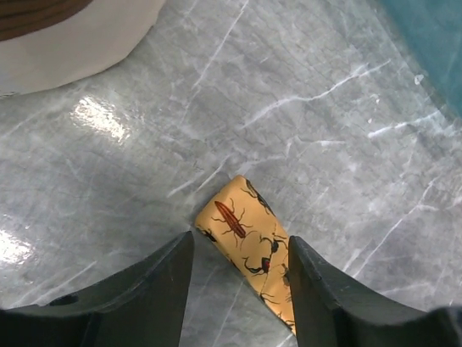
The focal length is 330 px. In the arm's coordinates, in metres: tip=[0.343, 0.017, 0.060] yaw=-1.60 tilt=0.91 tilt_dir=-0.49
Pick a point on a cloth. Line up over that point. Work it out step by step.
Cloth: at (238, 221)
Going straight down, the gripper lands at: (219, 233)
Gap right in the image ≈ 0.011 m
Gap up in the image ≈ 0.006 m
Image right, in the arm's axes = (cos(yaw), sin(yaw)) = (cos(-1.60), sin(-1.60)) = (-0.029, -1.000)
Image up, in the arm's axes = (-sin(yaw), cos(yaw)) = (1.000, -0.029)
Move = gap right * image right + gap up * image up = 0.011 * (-0.029, -1.000) + 0.006 * (1.000, -0.029) = (0.006, -0.011) m
New position = tip + move = (0.343, 0.017) + (0.006, -0.011) = (0.349, 0.006) m
Distance to move = sqrt(0.006^2 + (-0.011)^2) = 0.013 m
Lined up to begin with (within 0.02 m)? 0.013 < 0.02, so yes
